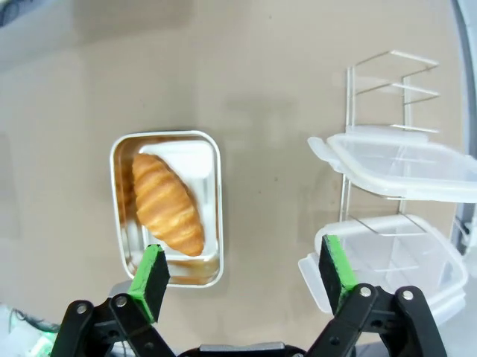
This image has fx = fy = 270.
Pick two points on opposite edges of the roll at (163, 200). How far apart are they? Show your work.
Real size ≈ 12.6 cm
Endpoints: (152, 154), (177, 251)
Size in the image = √((177 − 152)² + (251 − 154)²) = 100 px
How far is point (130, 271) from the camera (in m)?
0.310
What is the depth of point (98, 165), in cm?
34.4
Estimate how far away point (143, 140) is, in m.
0.309
